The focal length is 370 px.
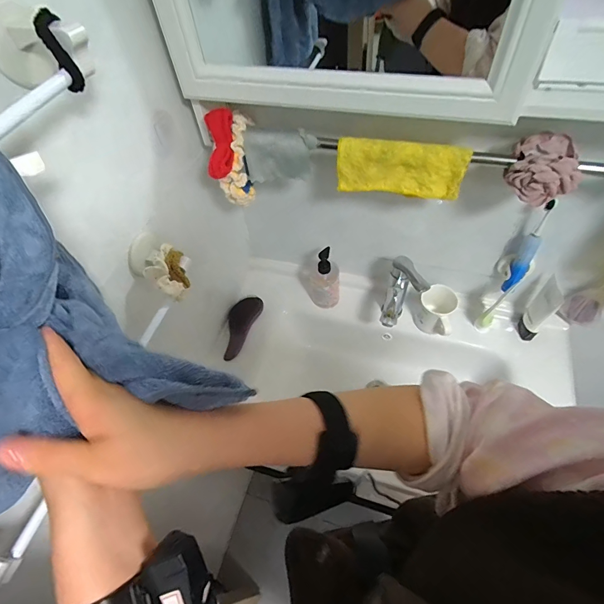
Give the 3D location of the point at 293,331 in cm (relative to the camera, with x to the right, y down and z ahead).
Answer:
(-2.2, 8.0, 99.4)

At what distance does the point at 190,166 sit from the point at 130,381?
0.532 meters

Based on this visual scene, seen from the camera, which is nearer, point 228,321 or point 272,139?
point 272,139

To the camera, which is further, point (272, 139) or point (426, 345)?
point (426, 345)

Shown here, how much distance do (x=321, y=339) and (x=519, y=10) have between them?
759mm

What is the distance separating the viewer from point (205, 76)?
21.65 inches

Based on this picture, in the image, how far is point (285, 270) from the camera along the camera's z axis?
102.9 centimetres

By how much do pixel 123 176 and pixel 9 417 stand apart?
1.282 ft

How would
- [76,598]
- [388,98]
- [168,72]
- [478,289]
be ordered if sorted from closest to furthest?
[76,598], [388,98], [168,72], [478,289]

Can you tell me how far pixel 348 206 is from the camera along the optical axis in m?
0.844

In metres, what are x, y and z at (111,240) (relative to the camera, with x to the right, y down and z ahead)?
(-0.278, -0.089, 0.542)

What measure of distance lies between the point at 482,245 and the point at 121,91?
0.728 meters

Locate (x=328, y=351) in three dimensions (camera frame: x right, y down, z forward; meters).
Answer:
(0.072, 0.135, 1.008)

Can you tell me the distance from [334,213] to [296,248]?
15.5cm

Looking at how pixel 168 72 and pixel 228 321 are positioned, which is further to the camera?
pixel 228 321

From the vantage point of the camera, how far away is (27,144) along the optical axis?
0.387 meters

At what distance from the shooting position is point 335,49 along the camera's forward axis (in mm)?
1053

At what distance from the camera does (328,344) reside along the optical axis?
100.6 cm

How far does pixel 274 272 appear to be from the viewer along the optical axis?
102.0cm

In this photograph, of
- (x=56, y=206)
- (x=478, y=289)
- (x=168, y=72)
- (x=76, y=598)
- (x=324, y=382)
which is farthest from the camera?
(x=324, y=382)

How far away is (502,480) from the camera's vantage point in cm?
26.7

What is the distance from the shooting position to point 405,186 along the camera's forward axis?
60.9 cm

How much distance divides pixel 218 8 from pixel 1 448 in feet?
2.501
